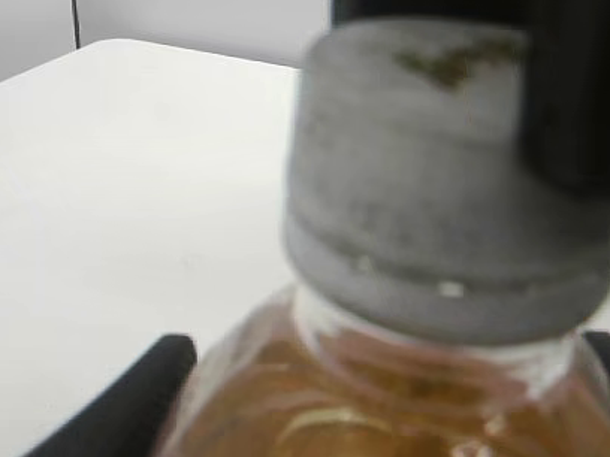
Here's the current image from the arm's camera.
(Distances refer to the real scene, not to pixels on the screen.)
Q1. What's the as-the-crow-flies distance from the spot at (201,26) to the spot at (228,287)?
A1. Looks like 43.9 cm.

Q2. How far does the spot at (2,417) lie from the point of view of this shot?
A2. I'd say 30.3 cm.

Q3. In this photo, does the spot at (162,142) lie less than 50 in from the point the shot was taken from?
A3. yes

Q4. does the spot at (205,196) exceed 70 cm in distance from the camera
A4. no

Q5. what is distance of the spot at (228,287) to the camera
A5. The spot at (228,287) sits about 38.7 cm away.

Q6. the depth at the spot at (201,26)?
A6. Roughly 75.1 cm from the viewpoint.

